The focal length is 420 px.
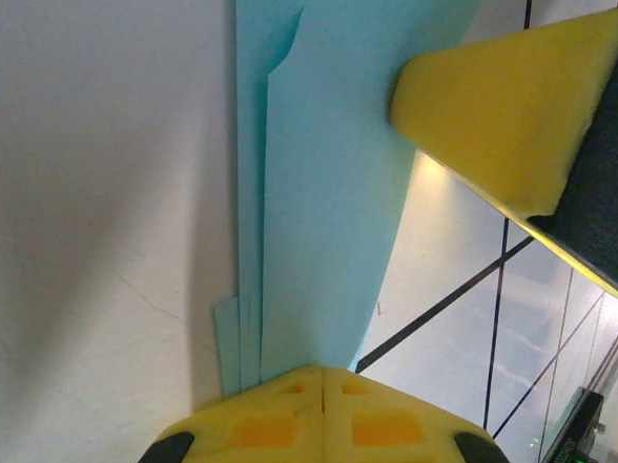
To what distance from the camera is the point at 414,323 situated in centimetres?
12.2

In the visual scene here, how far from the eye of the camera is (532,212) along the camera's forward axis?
6.9cm

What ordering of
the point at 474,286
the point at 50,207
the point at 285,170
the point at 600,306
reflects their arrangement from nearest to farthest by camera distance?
the point at 50,207 < the point at 285,170 < the point at 474,286 < the point at 600,306

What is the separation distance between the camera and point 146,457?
0.058 metres

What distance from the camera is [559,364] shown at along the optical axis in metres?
0.268

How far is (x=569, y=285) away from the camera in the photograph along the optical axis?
0.786 ft

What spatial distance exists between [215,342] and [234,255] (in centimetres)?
1.6

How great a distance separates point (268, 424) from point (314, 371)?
1.8 centimetres

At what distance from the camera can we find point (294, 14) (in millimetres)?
70

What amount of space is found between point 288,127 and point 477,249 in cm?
9.3

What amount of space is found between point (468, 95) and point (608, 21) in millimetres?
22

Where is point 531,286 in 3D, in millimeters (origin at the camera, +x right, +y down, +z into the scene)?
(103, 25, 190)

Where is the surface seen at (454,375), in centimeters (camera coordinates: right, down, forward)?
(5.4, 5.3, 15.1)

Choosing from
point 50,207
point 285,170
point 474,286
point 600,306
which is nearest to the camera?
point 50,207

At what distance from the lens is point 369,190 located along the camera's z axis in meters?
0.094

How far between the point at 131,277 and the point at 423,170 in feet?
0.248

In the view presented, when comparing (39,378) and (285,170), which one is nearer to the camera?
(39,378)

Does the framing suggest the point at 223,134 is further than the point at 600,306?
No

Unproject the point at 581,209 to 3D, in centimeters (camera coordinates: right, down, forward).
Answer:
(4.4, -0.4, 6.7)

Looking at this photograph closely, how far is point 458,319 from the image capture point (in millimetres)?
143

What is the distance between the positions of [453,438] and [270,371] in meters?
0.037

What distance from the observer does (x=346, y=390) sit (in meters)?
0.080

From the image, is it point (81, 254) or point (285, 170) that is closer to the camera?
point (81, 254)
